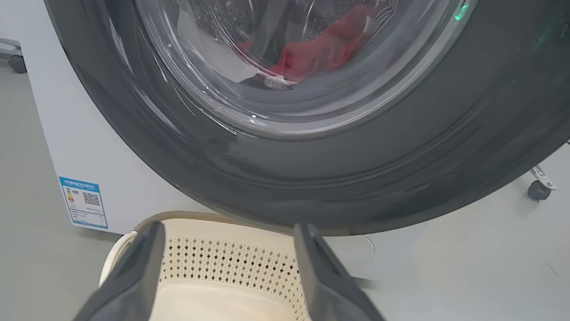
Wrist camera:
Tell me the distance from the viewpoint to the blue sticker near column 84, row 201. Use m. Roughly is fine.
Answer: 0.46 m.
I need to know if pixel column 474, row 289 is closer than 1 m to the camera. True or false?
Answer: True.
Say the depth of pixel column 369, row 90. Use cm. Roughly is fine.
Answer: 36 cm or so.
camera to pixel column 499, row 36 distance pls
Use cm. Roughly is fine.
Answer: Roughly 30 cm.
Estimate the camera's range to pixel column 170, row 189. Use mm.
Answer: Maybe 442 mm.
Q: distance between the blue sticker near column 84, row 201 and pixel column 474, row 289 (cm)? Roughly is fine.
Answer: I get 73 cm.
